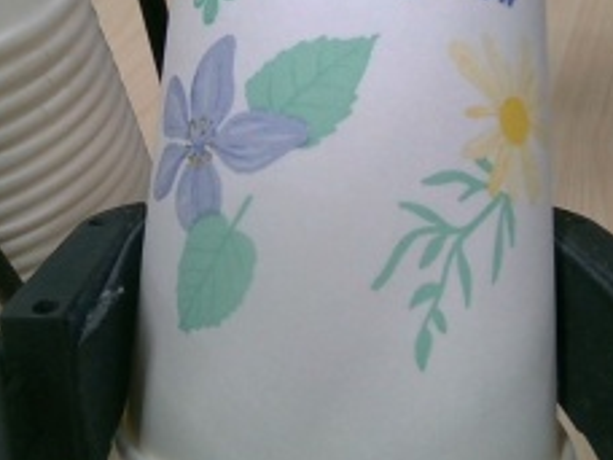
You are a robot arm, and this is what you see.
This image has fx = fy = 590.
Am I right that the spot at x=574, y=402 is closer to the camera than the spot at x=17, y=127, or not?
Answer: yes
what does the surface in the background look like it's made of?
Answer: It looks like light-coloured wood or a wood-effect laminate.
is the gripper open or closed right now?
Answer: Open, around an object
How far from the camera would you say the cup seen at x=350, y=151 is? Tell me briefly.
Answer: About 0.058 m.
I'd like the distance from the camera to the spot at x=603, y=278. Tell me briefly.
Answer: Looks like 0.069 m.
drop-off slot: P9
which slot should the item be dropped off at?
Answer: P9
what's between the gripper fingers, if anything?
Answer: A white paper cup with a floral print is between the fingers.
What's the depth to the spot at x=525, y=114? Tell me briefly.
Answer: Around 0.066 m.
